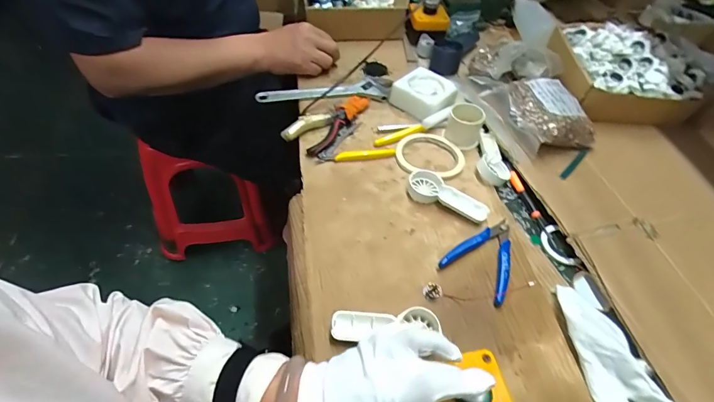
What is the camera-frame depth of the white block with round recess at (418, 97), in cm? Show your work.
Edges: (398, 79), (445, 107)
Physical span parallel to the image plane ≈ 9.1 cm
Span in the image = √((445 - 398)² + (107 - 79)²) = 55 px
Focal length ≈ 380 px
Distance from the camera = focal length × physical span / span in the image = 380 × 9.1 / 55 = 62.9 cm
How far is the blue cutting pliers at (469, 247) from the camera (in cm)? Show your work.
Edges: (500, 221), (500, 306)
Physical span parallel to the image plane ≈ 10.4 cm
Span in the image = 306 - 221 = 85 px
Distance from the camera = focal length × physical span / span in the image = 380 × 10.4 / 85 = 46.5 cm
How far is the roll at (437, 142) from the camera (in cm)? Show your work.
Edges: (395, 149), (465, 160)
Physical span parallel to the image plane ≈ 10.6 cm
Span in the image = √((465 - 395)² + (160 - 149)²) = 71 px
Distance from the camera = focal length × physical span / span in the image = 380 × 10.6 / 71 = 56.7 cm
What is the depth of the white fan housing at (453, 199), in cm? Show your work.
Edges: (407, 180), (490, 210)
Physical span parallel to the image plane ≈ 11.8 cm
Span in the image = √((490 - 407)² + (210 - 180)²) = 88 px
Distance from the camera = focal length × physical span / span in the image = 380 × 11.8 / 88 = 51.0 cm
